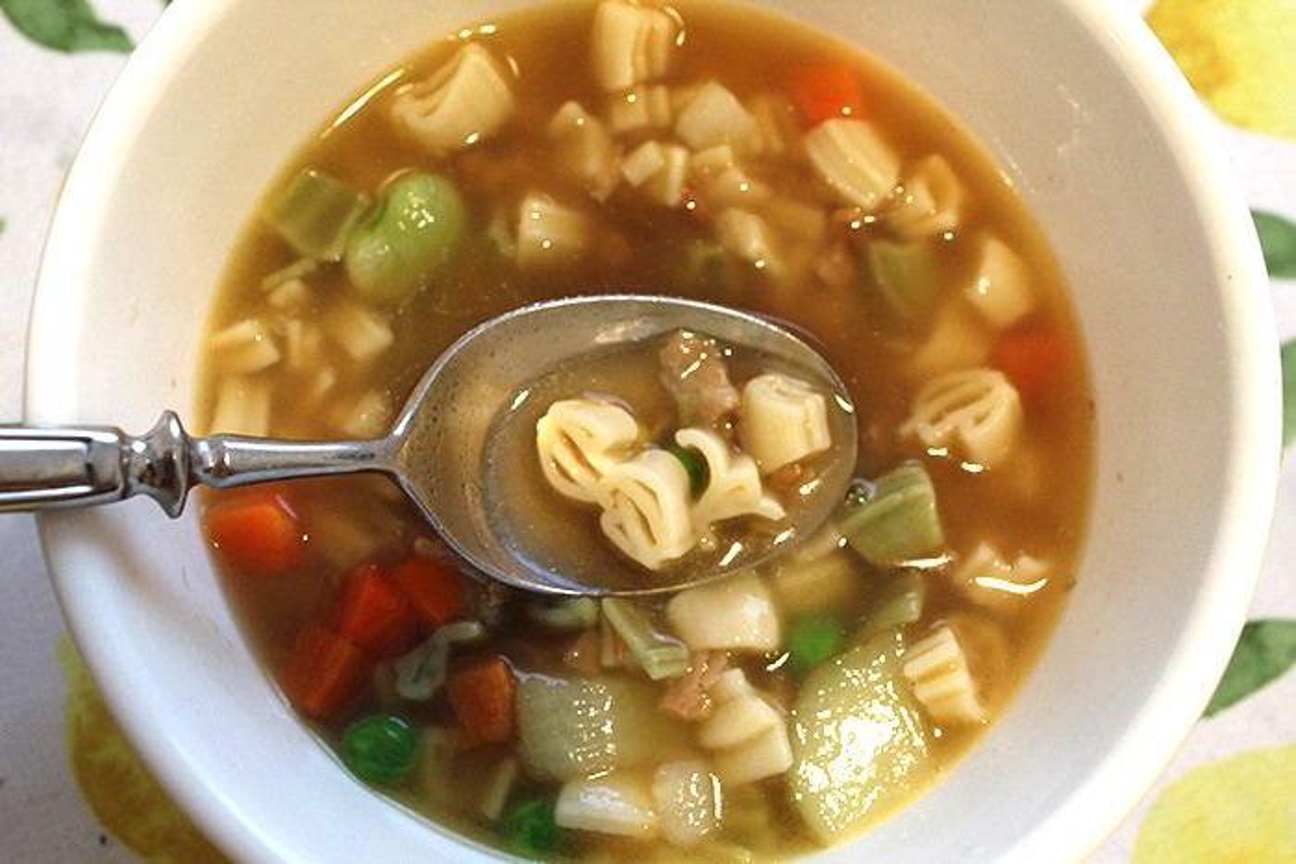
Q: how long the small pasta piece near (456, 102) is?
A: 0.6 inches.
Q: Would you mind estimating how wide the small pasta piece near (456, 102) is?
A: 0.4 inches.
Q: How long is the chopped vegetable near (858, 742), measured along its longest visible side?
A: 1.0 inches.
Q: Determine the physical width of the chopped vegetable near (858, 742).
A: 0.7 inches.
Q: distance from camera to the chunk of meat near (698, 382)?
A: 10.6 inches.
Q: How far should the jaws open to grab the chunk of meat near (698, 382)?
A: 0.3 inches.
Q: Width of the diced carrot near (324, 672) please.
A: 0.4 inches.
